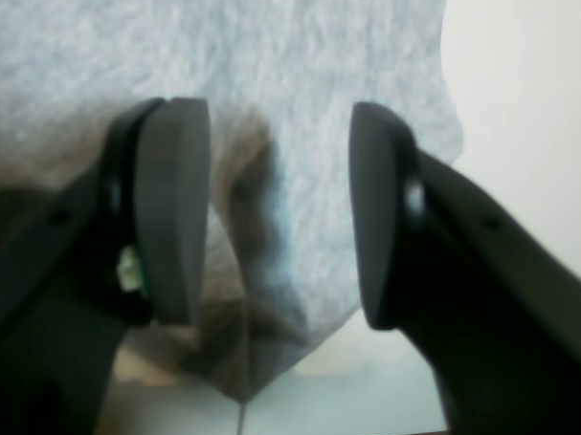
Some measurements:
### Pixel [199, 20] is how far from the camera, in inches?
It's 4.7 in away.

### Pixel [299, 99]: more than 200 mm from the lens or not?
no

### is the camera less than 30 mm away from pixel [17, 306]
no

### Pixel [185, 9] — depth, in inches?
It's about 4.6 in away.

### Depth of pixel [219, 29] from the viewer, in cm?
Approximately 12.1 cm.

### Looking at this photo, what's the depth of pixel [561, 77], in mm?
166 mm.

